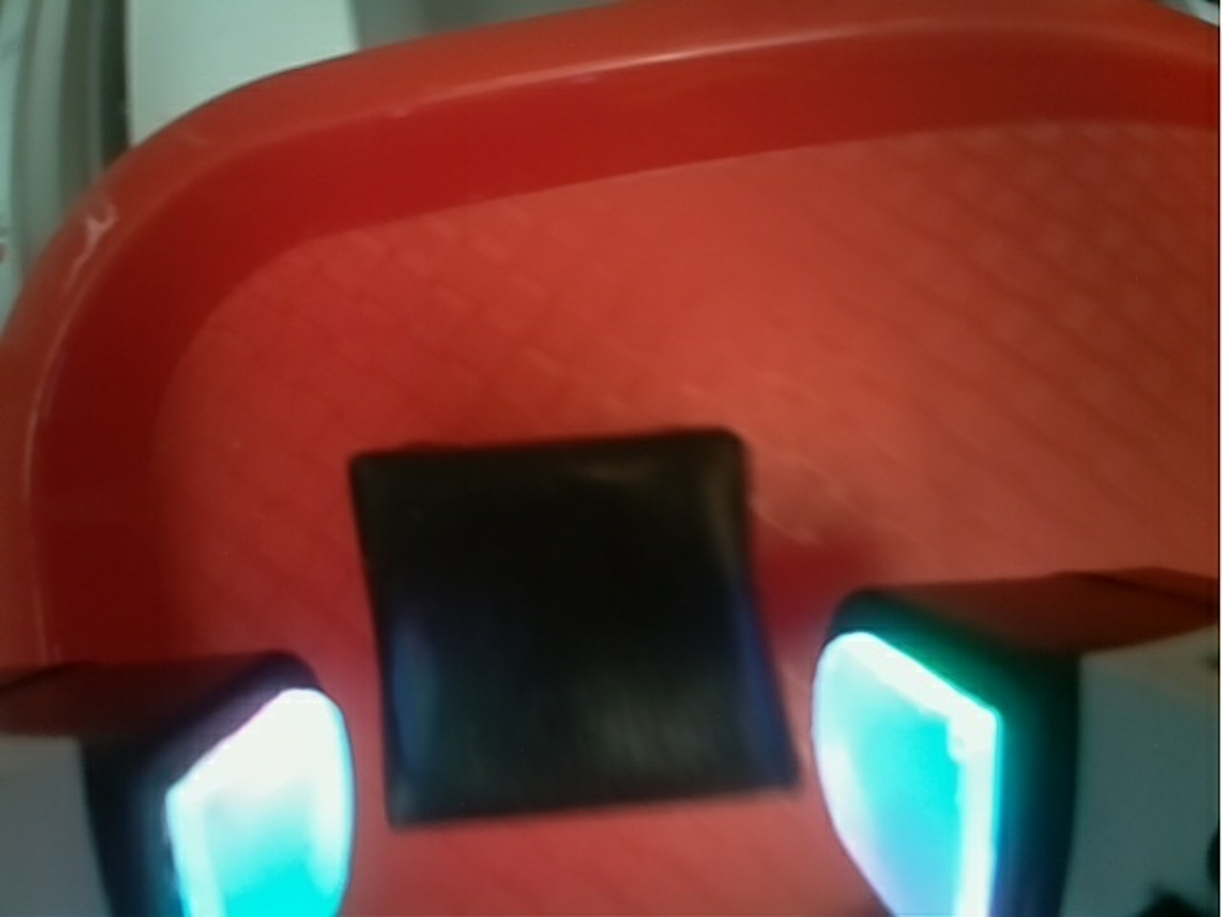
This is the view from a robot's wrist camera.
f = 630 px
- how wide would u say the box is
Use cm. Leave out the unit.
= 4.0
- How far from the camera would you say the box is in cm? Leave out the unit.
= 6.6
